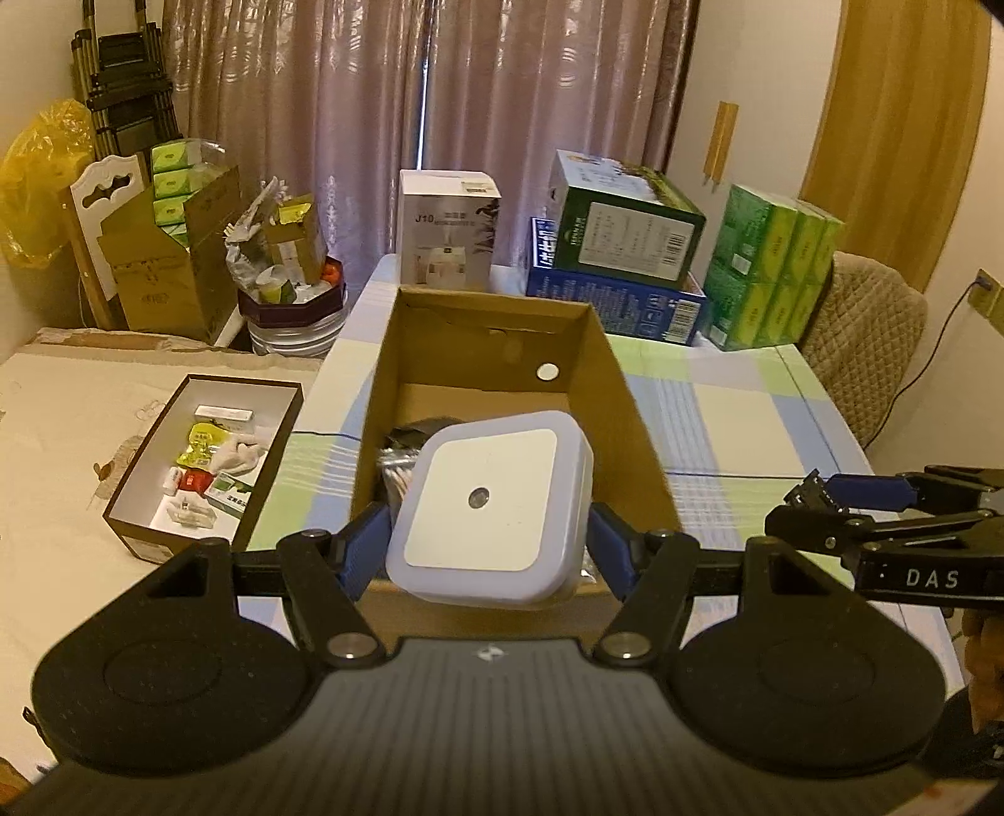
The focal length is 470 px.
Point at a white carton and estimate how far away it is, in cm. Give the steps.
Location: (448, 229)
Edge pixels: (396, 224), (496, 234)
Size in the image = √((496 - 396)² + (234 - 224)²) = 100 px
True size ≈ 13.9 cm
Depth = focal length × true size / size in the image = 470 × 13.9 / 100 = 65.3 cm
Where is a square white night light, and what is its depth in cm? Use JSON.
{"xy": [489, 505], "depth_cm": 13.4}
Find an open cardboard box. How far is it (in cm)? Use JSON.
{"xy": [629, 409], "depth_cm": 38.5}
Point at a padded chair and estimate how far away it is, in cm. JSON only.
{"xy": [872, 332], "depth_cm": 79.2}
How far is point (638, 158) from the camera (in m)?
1.366
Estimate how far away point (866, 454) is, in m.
0.973
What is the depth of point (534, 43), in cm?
120.0
